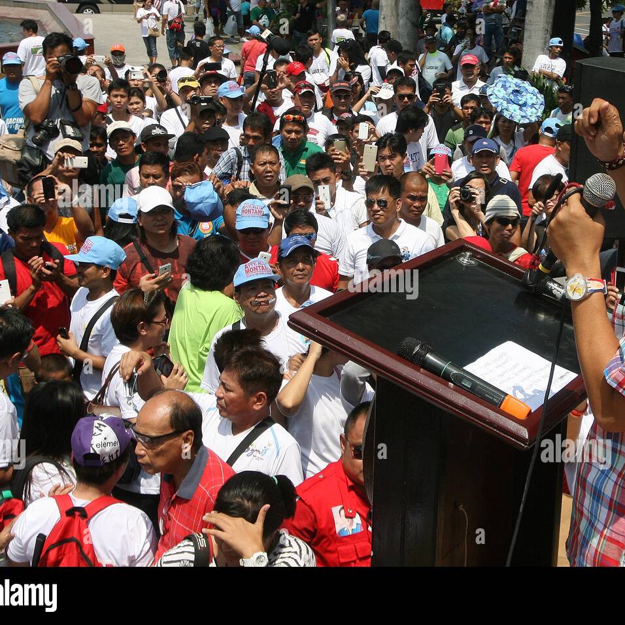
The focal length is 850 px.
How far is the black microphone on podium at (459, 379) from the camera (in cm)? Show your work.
Edges: (400, 343), (528, 416)
True span: about 31.6 cm
Span in pixels = sqrt((528 - 400)^2 + (416 - 343)^2) = 147 px
Depth = focal length * true span / span in pixels = 850 * 31.6 / 147 = 182.7 cm
